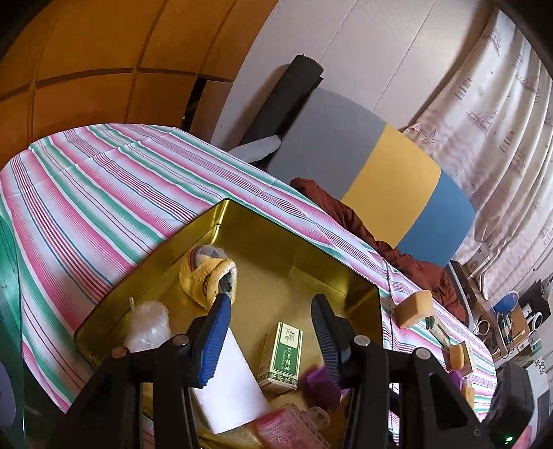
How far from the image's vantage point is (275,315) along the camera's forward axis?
0.254 m

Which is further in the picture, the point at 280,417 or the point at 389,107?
the point at 389,107

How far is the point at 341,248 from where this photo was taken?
1.455 ft

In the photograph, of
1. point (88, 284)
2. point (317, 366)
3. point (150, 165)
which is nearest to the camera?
point (88, 284)

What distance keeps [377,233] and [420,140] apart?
0.616 meters

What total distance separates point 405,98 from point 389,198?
2.075ft

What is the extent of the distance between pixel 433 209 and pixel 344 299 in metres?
0.912

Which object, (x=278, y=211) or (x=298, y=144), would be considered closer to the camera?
(x=278, y=211)

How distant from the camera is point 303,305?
0.285 meters

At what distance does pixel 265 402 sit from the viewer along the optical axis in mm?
144

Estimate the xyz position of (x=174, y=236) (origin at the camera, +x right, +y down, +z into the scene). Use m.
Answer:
(-0.110, 0.012, 0.214)

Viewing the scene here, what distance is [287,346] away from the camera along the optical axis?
18.9 centimetres

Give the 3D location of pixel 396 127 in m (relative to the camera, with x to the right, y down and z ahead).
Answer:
(0.681, -0.566, 1.012)

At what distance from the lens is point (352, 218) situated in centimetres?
60.5

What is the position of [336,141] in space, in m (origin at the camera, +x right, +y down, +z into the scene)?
(0.273, -0.386, 0.919)

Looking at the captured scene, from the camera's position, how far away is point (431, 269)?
644 millimetres

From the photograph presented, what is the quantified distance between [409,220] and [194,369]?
111.4cm

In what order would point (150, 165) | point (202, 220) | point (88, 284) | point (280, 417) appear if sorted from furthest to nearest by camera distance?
point (150, 165) > point (202, 220) > point (88, 284) > point (280, 417)

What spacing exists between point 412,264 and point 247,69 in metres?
1.335

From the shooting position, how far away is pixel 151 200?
0.307 m

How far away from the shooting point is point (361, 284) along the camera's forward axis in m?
0.311

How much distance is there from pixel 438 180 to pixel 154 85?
4.411 ft

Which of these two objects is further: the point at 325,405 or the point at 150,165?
the point at 150,165
